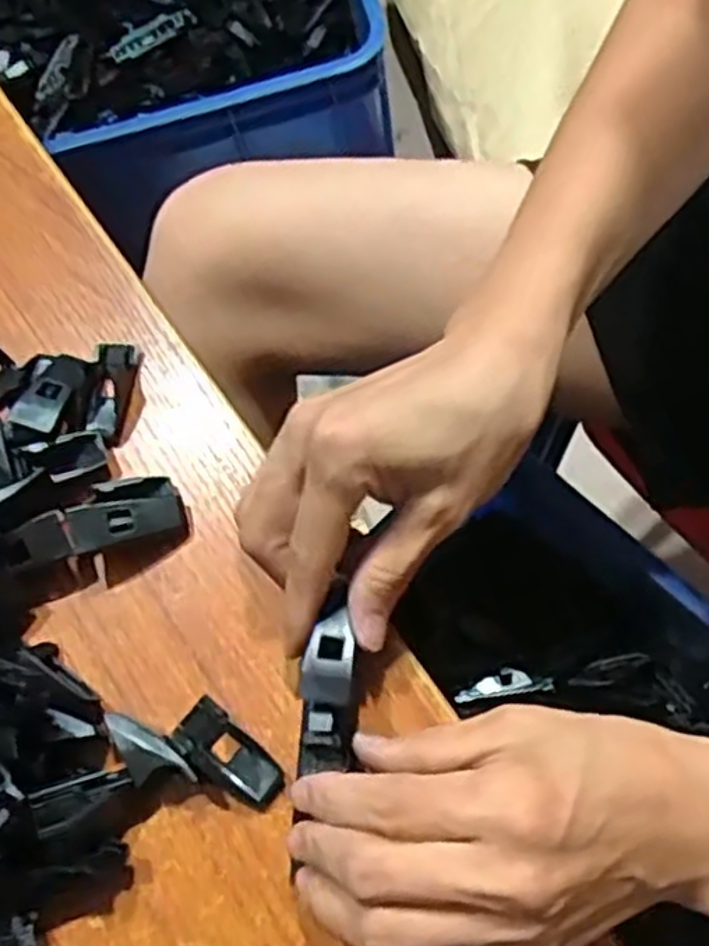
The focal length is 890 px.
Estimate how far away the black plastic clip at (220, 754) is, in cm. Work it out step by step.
Edges: (182, 717), (271, 804)
Physical size ≈ 4.3 cm
Size in pixels = √((271 − 182)² + (804 − 717)²) = 124 px
Distance from the camera = focal length × physical size / size in pixels = 890 × 4.3 / 124 = 30.9 cm
